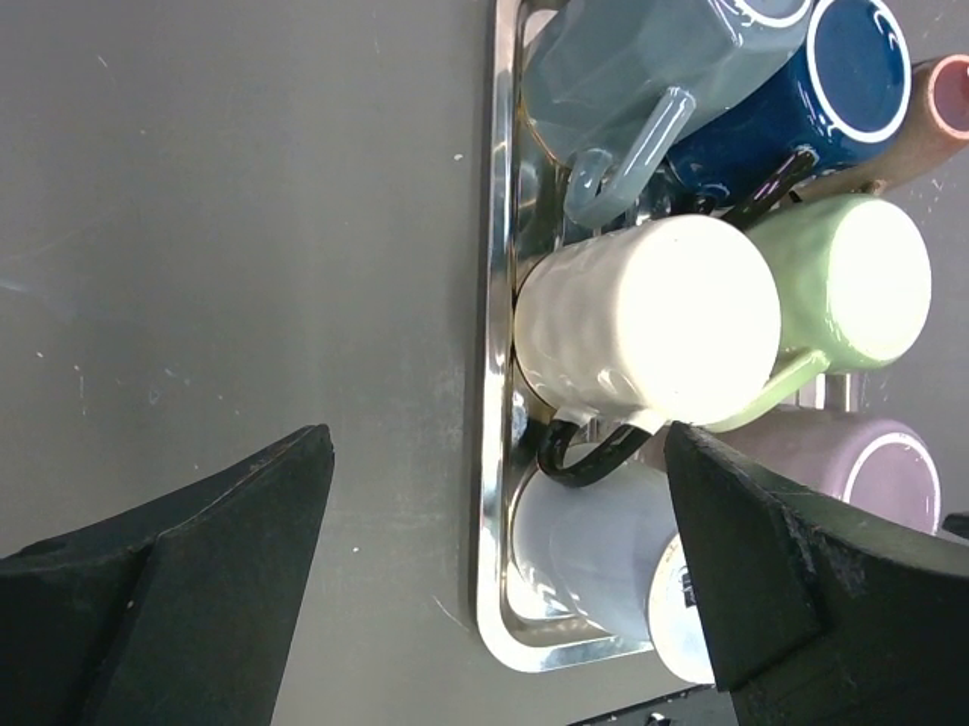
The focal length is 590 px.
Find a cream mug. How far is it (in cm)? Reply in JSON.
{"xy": [647, 325], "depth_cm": 21.5}
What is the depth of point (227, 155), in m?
0.238
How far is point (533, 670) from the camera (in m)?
0.281
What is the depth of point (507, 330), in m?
0.283
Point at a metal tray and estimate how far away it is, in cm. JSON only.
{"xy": [533, 636], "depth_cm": 28.7}
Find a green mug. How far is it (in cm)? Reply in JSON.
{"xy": [845, 256], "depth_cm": 25.2}
